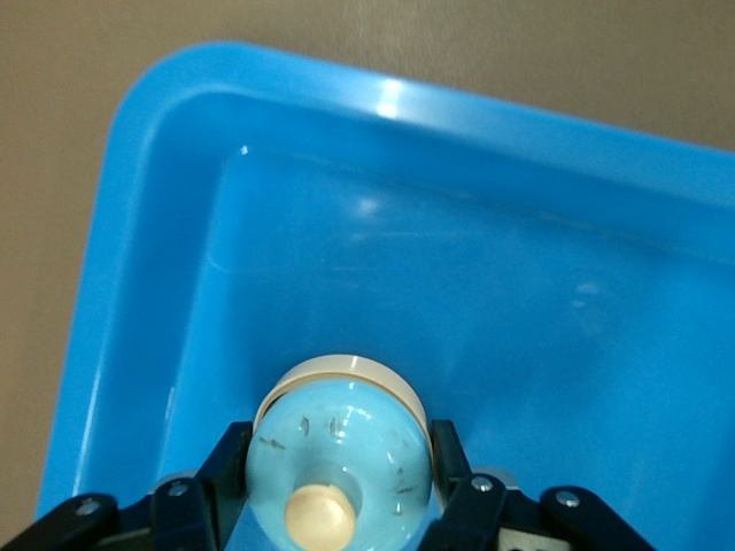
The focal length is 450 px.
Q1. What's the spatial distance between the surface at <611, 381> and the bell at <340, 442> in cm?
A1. Approx. 9.6 cm.

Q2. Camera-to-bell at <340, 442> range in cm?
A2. Approx. 12.2 cm.

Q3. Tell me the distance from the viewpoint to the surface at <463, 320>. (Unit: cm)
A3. Approx. 15.5 cm.

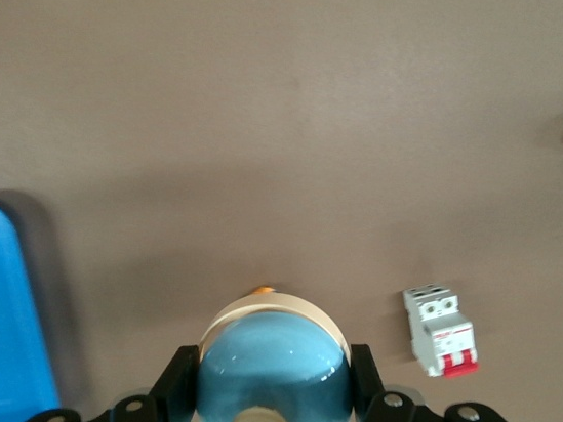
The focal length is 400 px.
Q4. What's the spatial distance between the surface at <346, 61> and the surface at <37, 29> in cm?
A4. Approx. 25.9 cm.

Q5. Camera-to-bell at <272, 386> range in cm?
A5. Approx. 12.4 cm.

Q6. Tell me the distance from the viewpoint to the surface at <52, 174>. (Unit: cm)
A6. Approx. 35.6 cm.

